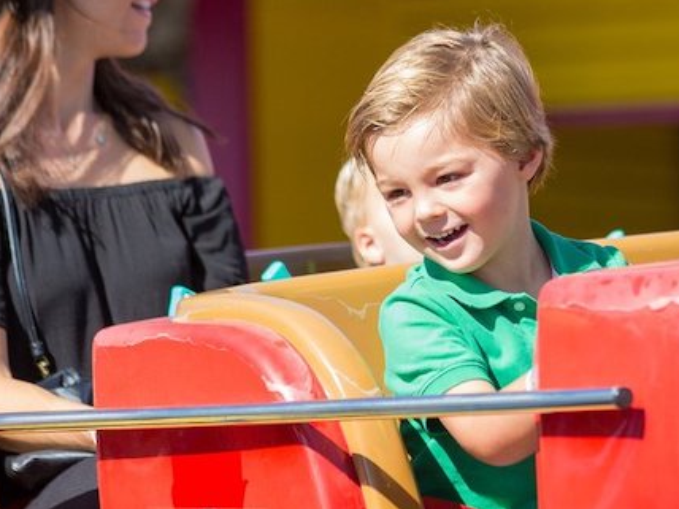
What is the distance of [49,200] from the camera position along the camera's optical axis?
713cm

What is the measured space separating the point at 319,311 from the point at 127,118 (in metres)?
1.79

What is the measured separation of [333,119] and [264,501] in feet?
37.6

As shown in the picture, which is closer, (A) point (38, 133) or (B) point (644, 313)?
(B) point (644, 313)

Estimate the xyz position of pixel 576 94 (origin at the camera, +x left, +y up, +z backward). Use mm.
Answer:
(-780, 527, -16982)

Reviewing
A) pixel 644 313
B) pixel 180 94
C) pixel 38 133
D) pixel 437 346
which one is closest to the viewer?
pixel 644 313

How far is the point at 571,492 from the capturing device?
473 cm

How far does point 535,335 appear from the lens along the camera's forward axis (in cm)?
544

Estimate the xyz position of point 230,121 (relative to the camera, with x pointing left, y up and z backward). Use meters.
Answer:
(0.34, 0.41, -16.01)

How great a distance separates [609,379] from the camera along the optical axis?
4.65 metres

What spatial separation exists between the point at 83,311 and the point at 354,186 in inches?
49.0

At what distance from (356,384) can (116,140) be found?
7.41 feet

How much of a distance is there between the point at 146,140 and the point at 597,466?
298 centimetres

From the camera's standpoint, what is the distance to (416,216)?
5542 millimetres

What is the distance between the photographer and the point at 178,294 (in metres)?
5.89

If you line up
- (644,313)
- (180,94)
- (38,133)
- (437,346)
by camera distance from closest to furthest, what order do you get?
(644,313) < (437,346) < (38,133) < (180,94)

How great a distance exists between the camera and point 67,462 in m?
6.39

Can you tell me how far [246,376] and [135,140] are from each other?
2248 mm

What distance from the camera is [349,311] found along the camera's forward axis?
6020mm

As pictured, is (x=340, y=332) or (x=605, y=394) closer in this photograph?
(x=605, y=394)

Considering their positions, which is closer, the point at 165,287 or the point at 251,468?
the point at 251,468

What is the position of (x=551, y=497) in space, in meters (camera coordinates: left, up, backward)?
(-0.20, -0.22, -4.78)

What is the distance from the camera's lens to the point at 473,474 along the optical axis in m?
5.53
